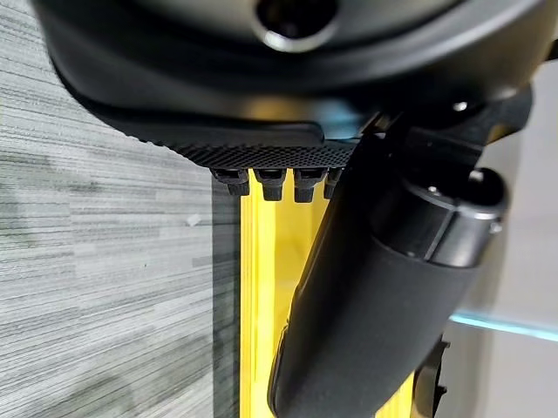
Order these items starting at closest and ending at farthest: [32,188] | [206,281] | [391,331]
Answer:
[391,331] → [32,188] → [206,281]

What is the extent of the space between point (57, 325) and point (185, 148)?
67.1cm

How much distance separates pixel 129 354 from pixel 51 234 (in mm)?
334

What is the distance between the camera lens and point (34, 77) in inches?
18.63

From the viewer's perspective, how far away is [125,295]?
2.050 feet

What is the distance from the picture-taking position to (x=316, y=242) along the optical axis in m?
0.07

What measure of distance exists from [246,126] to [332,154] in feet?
0.10

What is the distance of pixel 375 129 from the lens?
6.0 cm

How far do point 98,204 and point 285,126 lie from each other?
0.66 m

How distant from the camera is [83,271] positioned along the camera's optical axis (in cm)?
55.5

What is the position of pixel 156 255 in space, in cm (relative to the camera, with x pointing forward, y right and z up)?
(67.7, -35.0, -9.3)

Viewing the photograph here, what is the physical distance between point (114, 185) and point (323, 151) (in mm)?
661

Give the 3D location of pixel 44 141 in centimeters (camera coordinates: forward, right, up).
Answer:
(49.2, -47.2, 14.9)

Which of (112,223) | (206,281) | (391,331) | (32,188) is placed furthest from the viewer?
(206,281)

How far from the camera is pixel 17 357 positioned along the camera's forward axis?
1.555 feet

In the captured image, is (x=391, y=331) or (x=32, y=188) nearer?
(x=391, y=331)

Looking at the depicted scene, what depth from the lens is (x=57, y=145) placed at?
1.671ft

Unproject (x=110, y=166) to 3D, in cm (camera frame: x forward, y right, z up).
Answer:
(58.5, -40.6, 11.8)

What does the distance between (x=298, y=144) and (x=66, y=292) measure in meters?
0.68

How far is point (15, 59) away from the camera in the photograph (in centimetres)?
44.8

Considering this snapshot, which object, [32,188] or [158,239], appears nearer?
[32,188]

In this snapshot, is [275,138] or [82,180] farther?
[82,180]

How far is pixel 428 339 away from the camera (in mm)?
66
